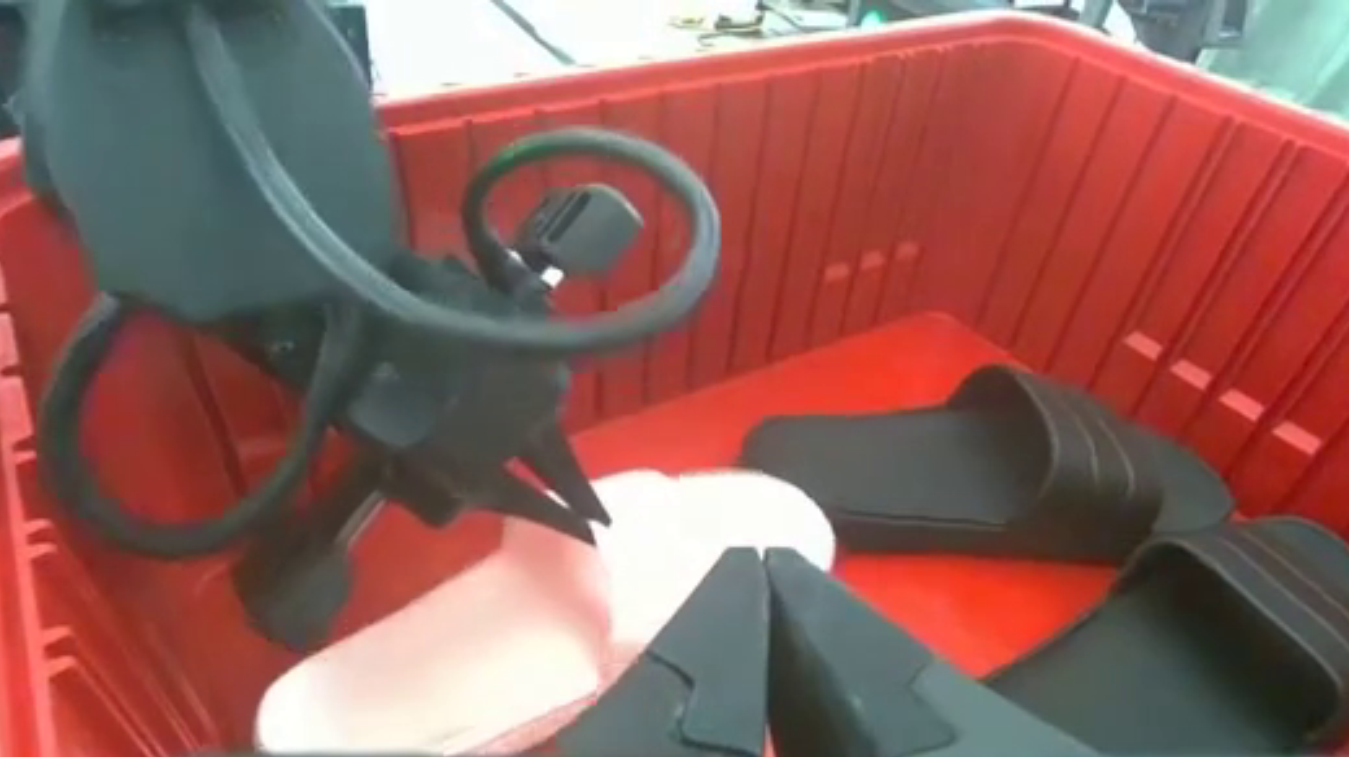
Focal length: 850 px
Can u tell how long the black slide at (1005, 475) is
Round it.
I make the black slide at (1005, 475) about 10 inches.
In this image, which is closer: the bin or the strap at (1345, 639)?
The strap, I think.
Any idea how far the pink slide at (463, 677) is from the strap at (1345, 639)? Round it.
Best guess: 14 inches.
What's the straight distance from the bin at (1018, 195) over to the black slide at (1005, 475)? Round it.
Approximately 8 inches.
